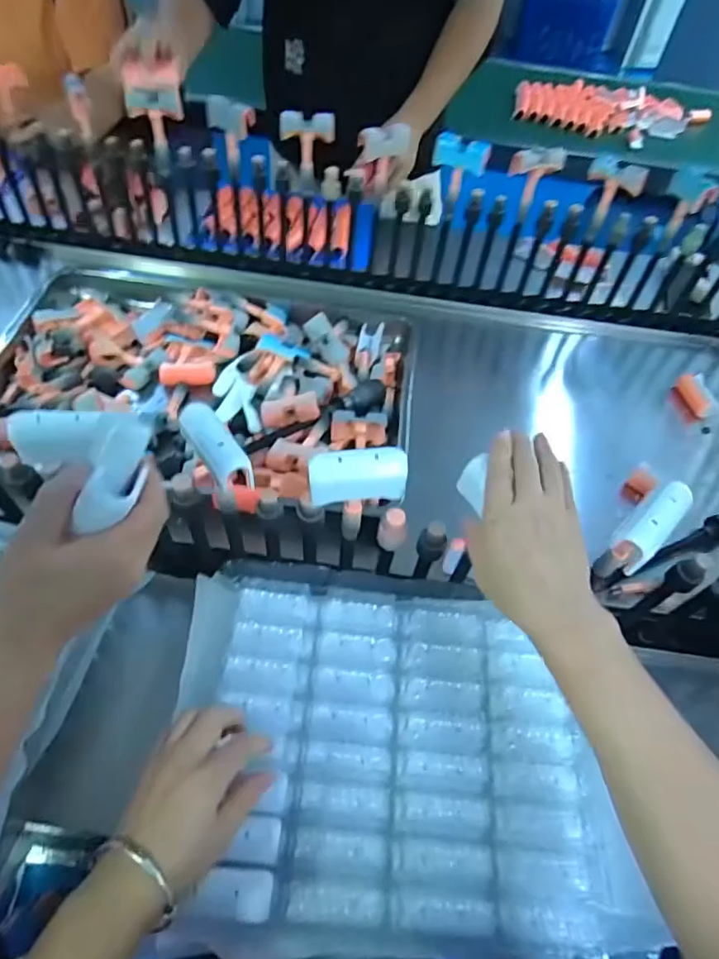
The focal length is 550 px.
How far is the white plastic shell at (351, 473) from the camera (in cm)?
42.6
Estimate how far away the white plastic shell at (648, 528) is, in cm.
41.1
